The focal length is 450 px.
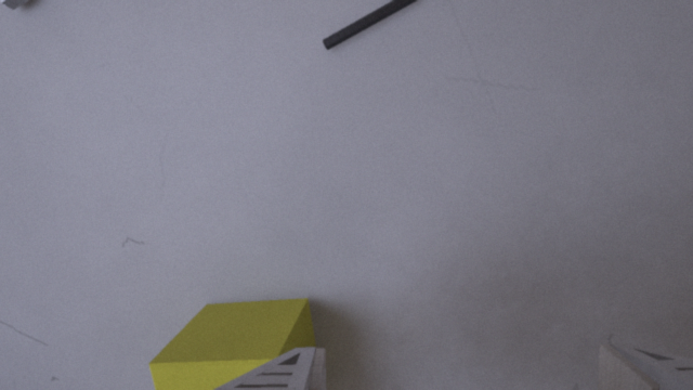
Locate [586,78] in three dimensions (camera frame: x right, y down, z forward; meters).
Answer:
(0.063, -0.030, 0.116)

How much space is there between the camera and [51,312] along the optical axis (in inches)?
6.31

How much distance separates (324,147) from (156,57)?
2.24 inches

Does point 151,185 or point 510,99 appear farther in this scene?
point 151,185

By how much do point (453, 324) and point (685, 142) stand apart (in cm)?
8.0

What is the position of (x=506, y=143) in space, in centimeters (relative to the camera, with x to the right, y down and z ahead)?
(4.4, -1.4, 12.3)

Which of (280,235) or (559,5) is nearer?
(559,5)

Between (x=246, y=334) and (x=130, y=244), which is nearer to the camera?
(x=246, y=334)

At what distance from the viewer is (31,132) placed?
14.5 centimetres

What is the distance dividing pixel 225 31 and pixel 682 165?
130mm

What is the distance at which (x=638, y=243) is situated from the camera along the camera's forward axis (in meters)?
0.12

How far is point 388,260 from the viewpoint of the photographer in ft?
0.45

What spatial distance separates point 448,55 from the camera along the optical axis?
120 millimetres

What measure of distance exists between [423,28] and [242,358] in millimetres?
98

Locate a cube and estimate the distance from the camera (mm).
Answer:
(232,342), 121 mm

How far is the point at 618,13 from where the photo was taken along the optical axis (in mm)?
112

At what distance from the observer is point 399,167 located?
12.9cm

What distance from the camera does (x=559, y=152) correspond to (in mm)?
122
